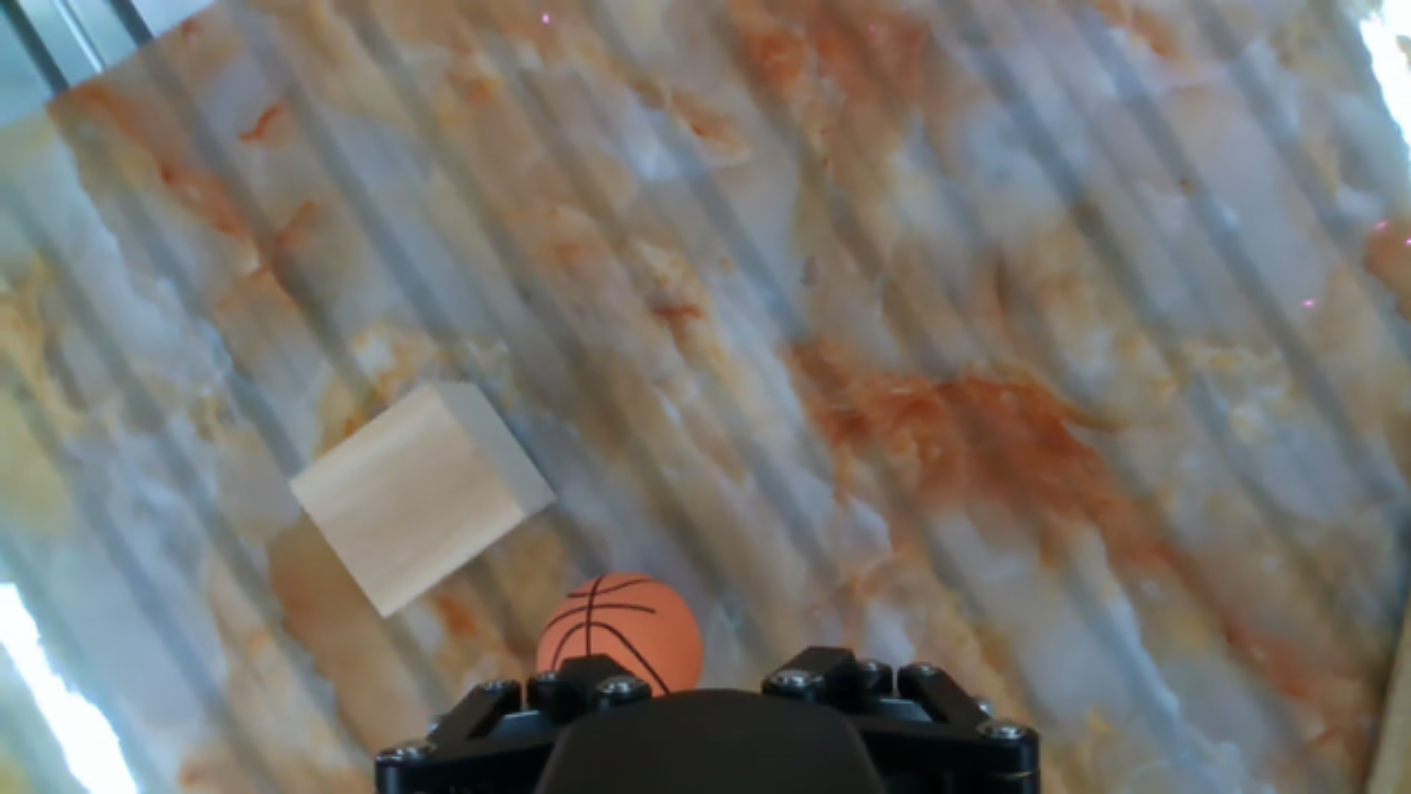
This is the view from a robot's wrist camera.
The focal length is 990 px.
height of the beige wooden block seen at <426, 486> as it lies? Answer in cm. 6.3 cm
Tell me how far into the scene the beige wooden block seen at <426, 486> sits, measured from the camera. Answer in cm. 34.5 cm
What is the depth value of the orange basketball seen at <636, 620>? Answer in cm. 35.2 cm
